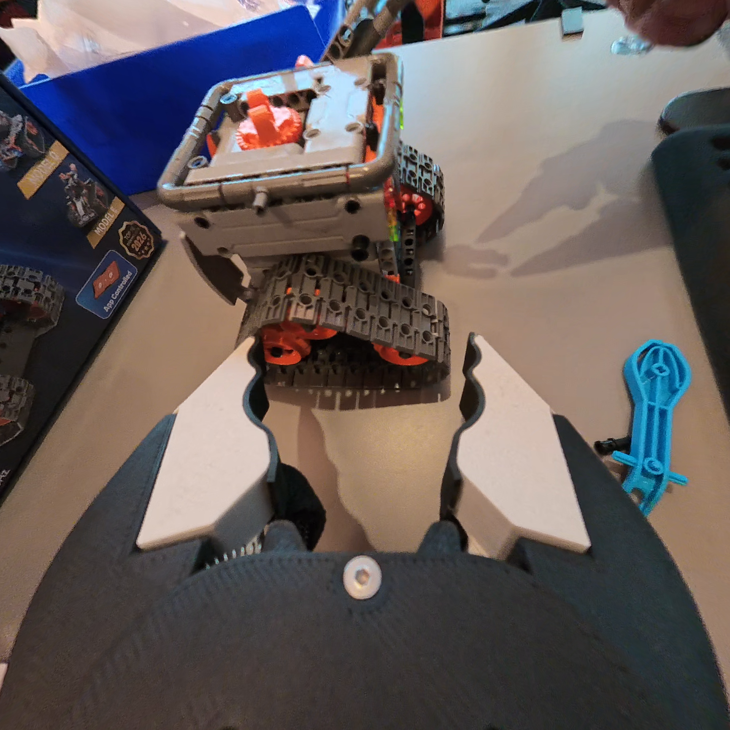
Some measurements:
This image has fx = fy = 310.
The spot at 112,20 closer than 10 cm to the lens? no
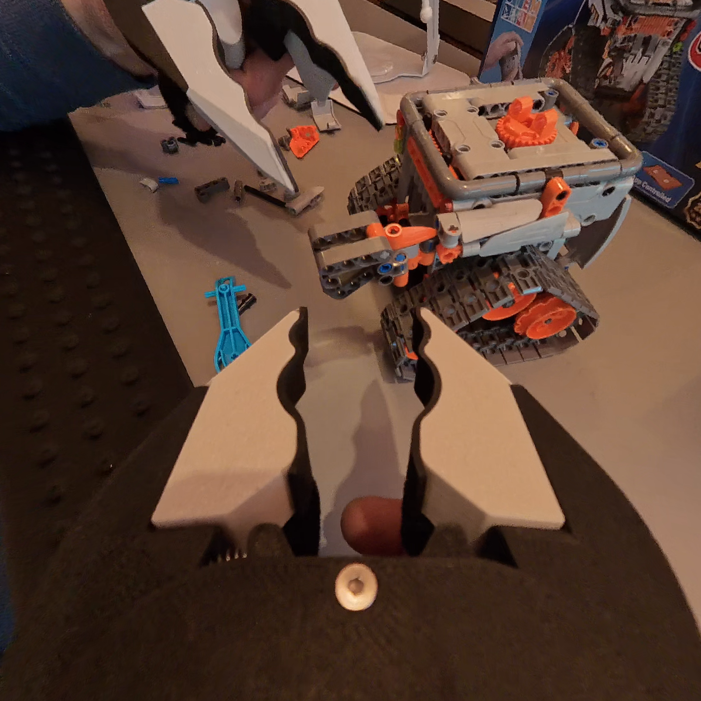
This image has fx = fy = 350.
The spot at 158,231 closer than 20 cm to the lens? no
